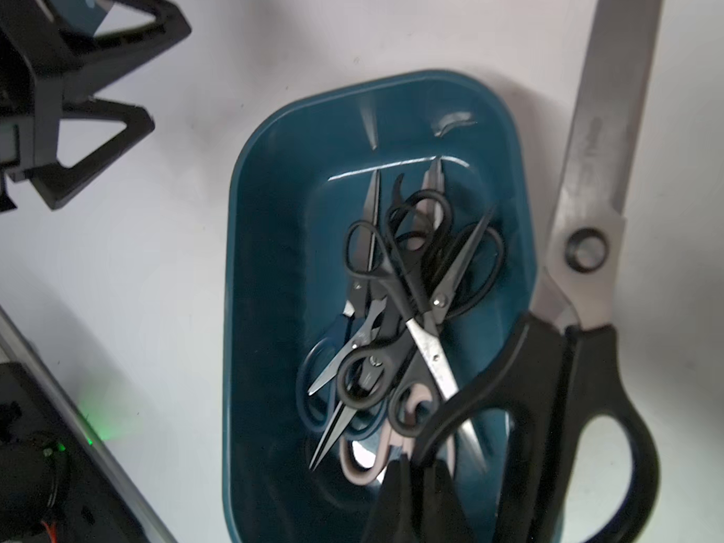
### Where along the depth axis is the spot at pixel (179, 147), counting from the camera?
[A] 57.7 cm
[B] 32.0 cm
[B]

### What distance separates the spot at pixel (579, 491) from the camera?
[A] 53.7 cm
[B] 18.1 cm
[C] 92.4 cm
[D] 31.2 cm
[B]

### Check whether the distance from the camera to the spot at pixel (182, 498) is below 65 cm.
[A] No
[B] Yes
[B]

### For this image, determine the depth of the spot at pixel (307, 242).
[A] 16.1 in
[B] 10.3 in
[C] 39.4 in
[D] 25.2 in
[B]

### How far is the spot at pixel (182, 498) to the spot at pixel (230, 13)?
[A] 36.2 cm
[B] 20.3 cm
[A]

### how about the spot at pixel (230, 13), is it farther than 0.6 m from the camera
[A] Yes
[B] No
[B]

